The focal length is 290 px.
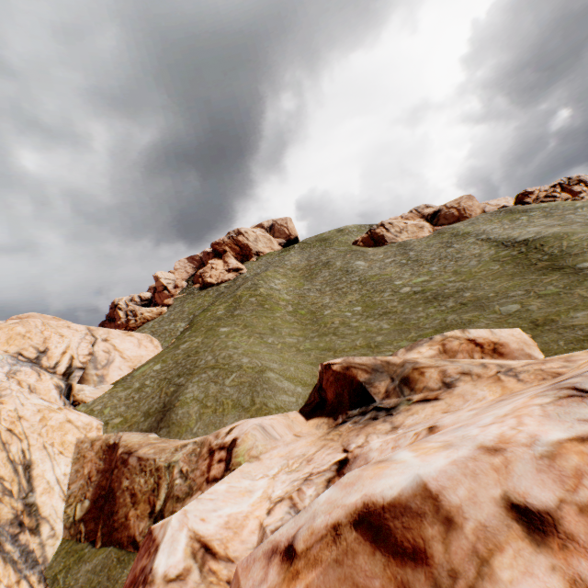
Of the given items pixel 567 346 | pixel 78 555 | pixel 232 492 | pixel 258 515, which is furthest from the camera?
pixel 567 346

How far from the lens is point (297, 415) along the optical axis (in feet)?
46.7

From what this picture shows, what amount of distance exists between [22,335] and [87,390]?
6.11 metres

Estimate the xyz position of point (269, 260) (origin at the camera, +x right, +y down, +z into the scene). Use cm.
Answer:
(-624, -859, 7531)

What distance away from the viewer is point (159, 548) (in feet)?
20.6

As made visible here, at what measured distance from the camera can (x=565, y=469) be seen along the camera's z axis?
2.66 metres

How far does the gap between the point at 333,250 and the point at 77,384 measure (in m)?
55.1

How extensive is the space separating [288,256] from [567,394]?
70.6 metres

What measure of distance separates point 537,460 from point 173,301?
75.9m

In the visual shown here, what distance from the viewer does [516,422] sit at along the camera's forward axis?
3326 millimetres

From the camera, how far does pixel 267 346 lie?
81.5 feet

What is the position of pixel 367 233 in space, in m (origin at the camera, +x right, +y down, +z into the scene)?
(16.37, -13.48, 65.88)

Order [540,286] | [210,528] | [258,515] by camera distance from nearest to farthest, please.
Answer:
[210,528], [258,515], [540,286]

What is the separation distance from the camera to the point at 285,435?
41.0 ft

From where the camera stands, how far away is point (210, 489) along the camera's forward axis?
8.09 m

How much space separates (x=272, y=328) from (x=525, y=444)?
2763 centimetres

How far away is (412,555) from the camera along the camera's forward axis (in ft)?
8.23

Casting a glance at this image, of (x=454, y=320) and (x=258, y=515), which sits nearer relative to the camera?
(x=258, y=515)

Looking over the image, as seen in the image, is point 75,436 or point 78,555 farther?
point 75,436

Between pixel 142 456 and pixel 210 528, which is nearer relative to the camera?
pixel 210 528

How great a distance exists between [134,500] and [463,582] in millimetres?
13678

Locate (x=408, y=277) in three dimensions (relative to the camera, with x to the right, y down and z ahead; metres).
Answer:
(14.13, -2.10, 36.31)

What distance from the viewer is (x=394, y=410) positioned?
1056cm
